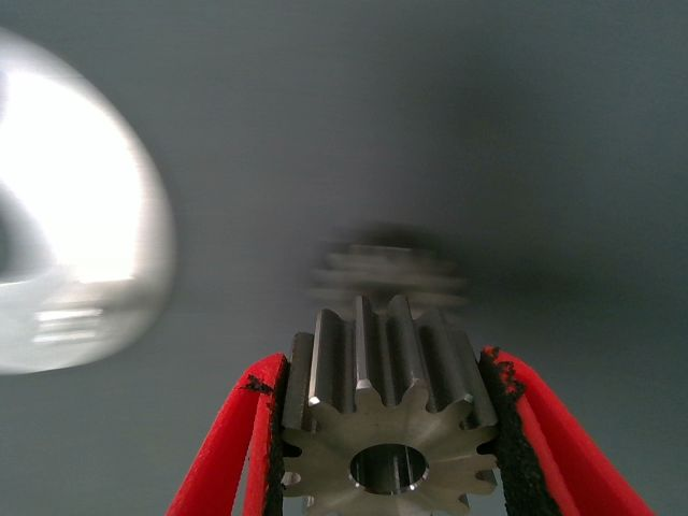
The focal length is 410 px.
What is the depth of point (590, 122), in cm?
14.4
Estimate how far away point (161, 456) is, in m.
0.214
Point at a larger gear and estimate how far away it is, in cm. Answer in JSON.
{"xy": [388, 418], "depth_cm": 7.6}
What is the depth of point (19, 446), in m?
0.209
